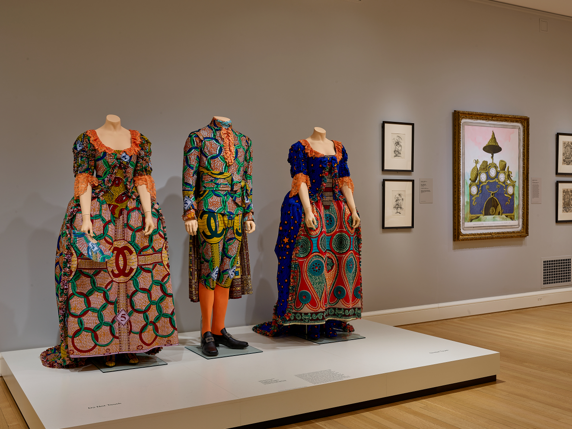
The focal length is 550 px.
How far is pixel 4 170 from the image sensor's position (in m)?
3.86

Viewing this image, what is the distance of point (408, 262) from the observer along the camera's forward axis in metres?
5.51

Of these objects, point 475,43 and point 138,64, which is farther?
point 475,43

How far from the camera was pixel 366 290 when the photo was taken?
17.3 feet

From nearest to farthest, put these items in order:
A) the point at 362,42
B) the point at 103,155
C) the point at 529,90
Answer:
the point at 103,155
the point at 362,42
the point at 529,90

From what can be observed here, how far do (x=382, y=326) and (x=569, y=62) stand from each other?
4.27 metres

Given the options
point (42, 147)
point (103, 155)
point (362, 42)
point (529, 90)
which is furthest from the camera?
point (529, 90)

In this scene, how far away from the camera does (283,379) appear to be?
10.3 feet

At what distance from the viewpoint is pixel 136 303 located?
3.38 m

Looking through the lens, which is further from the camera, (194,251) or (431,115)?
(431,115)

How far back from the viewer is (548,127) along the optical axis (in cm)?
648

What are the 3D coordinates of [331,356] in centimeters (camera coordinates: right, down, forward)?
(30, 95, 366)

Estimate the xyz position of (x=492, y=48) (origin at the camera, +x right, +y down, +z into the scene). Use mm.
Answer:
(2270, -1830, 6031)

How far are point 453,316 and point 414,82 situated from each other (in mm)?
2452

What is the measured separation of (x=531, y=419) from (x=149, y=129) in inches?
130

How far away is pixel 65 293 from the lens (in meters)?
3.29

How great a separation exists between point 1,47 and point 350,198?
8.89 ft

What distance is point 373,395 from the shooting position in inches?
127

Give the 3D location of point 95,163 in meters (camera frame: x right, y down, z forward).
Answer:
(-1.17, -0.31, 3.37)

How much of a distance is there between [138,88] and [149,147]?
933 millimetres

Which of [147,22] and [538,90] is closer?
[147,22]

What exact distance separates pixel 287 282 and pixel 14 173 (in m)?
2.10

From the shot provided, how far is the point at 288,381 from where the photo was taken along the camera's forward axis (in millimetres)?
3100
